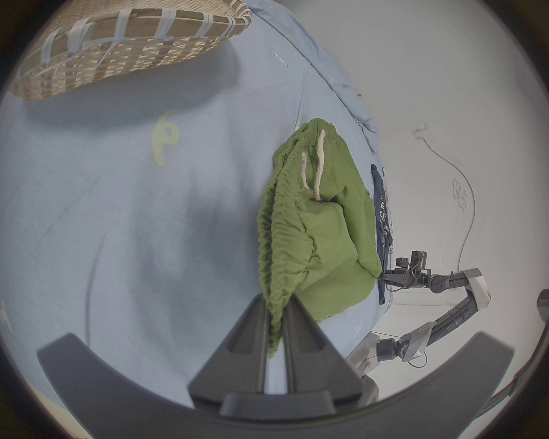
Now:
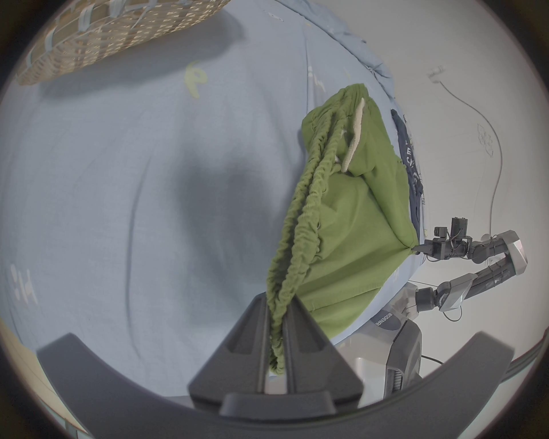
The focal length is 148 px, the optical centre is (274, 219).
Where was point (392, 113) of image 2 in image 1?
[371, 168]
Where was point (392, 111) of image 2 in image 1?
[372, 165]
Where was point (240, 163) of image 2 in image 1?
[196, 247]
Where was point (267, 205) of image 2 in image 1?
[220, 292]
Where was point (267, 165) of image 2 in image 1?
[226, 248]
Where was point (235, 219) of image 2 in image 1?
[185, 307]
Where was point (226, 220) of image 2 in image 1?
[175, 308]
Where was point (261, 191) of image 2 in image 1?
[216, 278]
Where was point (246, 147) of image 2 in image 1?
[205, 227]
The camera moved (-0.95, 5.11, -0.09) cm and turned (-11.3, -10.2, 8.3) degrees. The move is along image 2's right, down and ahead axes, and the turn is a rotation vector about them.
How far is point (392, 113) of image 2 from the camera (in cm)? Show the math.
In image 1: (371, 168)
Lens distortion: too large to triangulate
Depth ≈ 48.6 cm
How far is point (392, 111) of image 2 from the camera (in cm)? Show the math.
In image 1: (372, 165)
Lens distortion: too large to triangulate
Depth ≈ 48.5 cm
